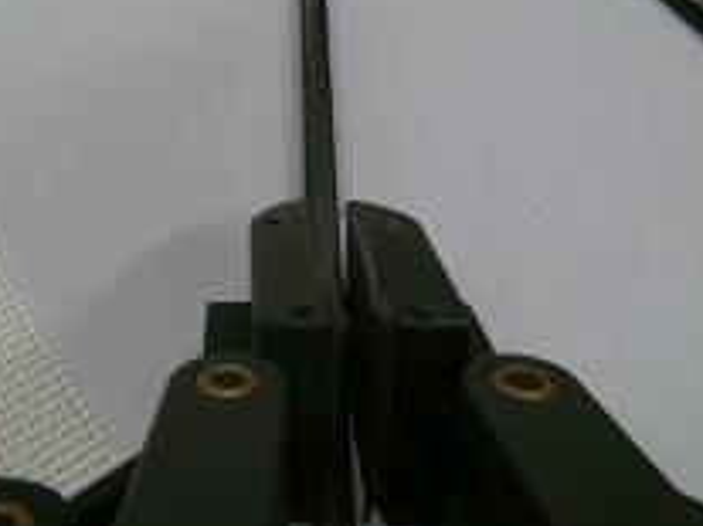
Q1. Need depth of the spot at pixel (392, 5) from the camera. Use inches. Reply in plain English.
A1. The spot at pixel (392, 5) appears at a camera distance of 5.7 in.

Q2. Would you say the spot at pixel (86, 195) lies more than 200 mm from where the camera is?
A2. no

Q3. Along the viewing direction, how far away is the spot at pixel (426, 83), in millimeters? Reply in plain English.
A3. The spot at pixel (426, 83) appears at a camera distance of 137 mm.

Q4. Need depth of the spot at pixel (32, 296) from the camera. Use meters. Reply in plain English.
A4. The depth of the spot at pixel (32, 296) is 0.106 m.

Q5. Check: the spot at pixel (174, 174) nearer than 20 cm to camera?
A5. yes

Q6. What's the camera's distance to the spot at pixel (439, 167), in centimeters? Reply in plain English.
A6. The z-distance from the camera to the spot at pixel (439, 167) is 13.0 cm.

